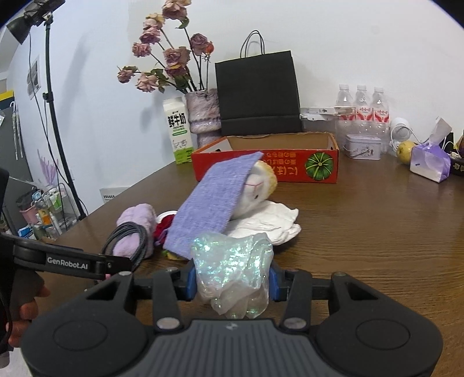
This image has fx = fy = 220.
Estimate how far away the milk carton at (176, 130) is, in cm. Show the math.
Physical span ~ 6.9 cm
Endpoints: (168, 132), (189, 128)
Apparent span = sqrt((189 - 168)**2 + (132 - 128)**2) = 21 px
Depth = focal length * physical span / apparent span = 220 * 6.9 / 21 = 72.3 cm
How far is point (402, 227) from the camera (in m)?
0.237
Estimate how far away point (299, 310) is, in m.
0.063
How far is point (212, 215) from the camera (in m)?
0.222
